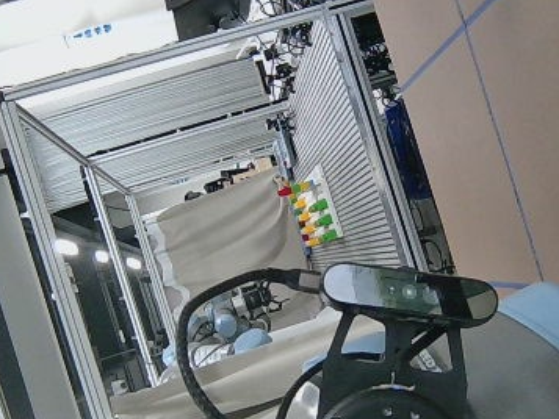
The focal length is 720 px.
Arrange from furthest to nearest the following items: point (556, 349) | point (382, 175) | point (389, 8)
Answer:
point (382, 175) > point (389, 8) > point (556, 349)

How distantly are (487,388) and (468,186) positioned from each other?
0.906 meters

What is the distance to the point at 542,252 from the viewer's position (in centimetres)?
102.6

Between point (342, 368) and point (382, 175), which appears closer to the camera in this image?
point (342, 368)

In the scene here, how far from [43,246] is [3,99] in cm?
40.9

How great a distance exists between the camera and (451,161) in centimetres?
129.0

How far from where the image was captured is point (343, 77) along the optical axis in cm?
214.5

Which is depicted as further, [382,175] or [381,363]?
[382,175]

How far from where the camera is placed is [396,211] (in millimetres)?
2152

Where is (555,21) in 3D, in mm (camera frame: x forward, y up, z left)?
(814, 212, -310)

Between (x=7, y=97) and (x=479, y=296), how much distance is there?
188.5cm

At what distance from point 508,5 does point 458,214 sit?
1.650 feet

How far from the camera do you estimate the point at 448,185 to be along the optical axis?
4.429ft

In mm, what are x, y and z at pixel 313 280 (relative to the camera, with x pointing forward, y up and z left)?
(357, -35, -17)

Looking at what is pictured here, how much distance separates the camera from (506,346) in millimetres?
381

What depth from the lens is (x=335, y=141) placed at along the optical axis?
2551 mm

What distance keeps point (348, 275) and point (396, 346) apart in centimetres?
4.1

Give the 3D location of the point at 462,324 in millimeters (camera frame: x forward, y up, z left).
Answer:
(338, -55, -87)

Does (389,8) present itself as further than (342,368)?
Yes

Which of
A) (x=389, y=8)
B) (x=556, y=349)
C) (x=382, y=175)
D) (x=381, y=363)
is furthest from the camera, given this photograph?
(x=382, y=175)

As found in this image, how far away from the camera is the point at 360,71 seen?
2.135m

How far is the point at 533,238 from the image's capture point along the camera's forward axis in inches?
41.27
